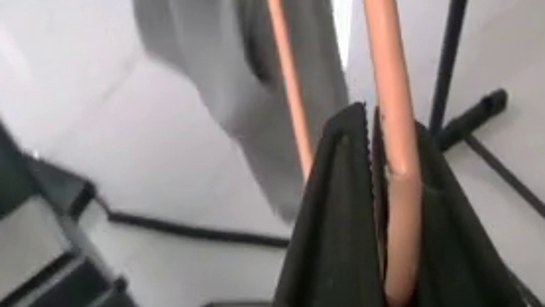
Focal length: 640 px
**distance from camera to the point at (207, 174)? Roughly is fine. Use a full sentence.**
The point at (207, 174) has a depth from the camera of 129 centimetres.

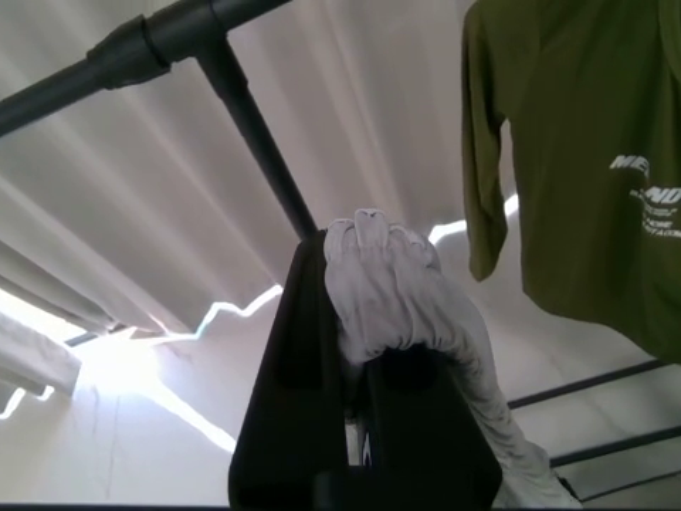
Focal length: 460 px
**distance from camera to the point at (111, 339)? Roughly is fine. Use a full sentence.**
The point at (111, 339) has a depth from the camera of 165 centimetres.

